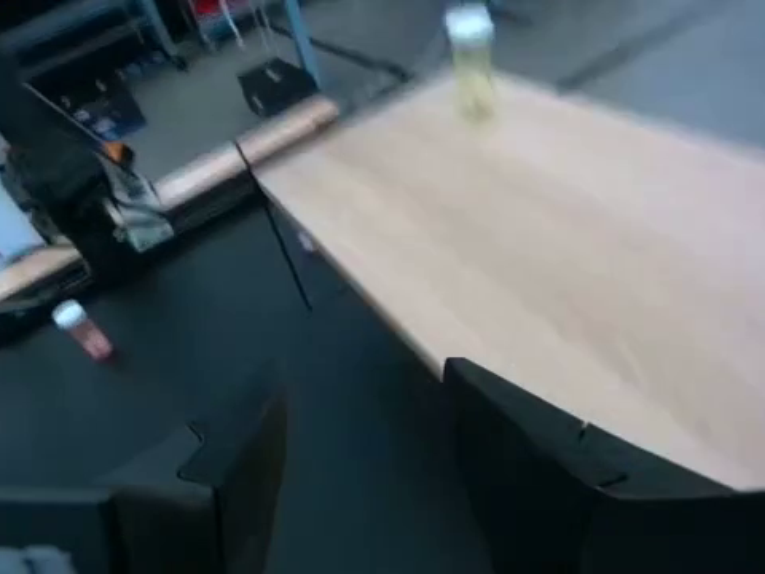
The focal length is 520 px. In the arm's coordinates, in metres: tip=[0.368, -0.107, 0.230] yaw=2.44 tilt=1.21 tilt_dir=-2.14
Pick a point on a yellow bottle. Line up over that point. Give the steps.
Yellow bottle: pixel (469, 23)
Where the gripper would land: (439, 547)
Offset right in the image ≈ 0.078 m
Offset up in the image ≈ 0.287 m
Image right, in the arm's axes = (cos(yaw), sin(yaw)) = (cos(2.44), sin(2.44)) = (-0.764, 0.645)
Image up, in the arm's axes = (-sin(yaw), cos(yaw)) = (-0.645, -0.764)
Move = offset right × image right + offset up × image up = 0.078 × (-0.764, 0.645) + 0.287 × (-0.645, -0.764) = (-0.245, -0.169) m
New position = tip + move = (0.368, -0.107) + (-0.245, -0.169) = (0.123, -0.276) m
Length of the move = √((-0.245)² + (-0.169)²) = 0.298 m
Lined up before the move (within 0.02 m)? 0.298 ≥ 0.02, so no
